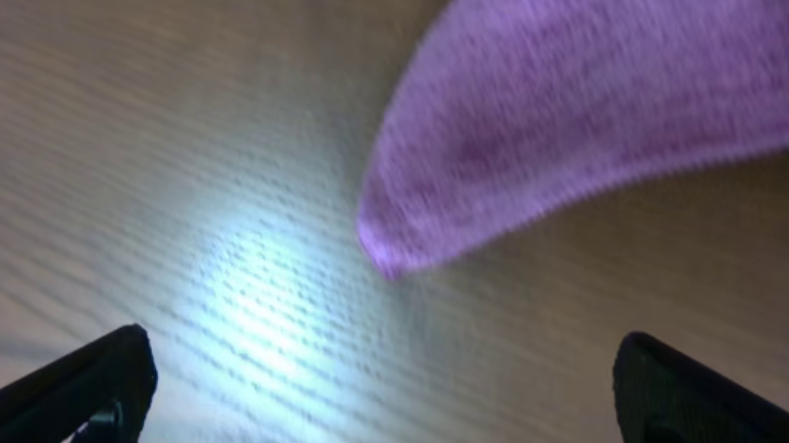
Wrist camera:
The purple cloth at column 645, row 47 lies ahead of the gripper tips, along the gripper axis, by 62 mm.
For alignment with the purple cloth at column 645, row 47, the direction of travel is right.
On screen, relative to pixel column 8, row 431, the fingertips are higher.
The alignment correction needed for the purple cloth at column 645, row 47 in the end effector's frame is 70 mm to the right and 51 mm up.
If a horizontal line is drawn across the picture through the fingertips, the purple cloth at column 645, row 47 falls above it.
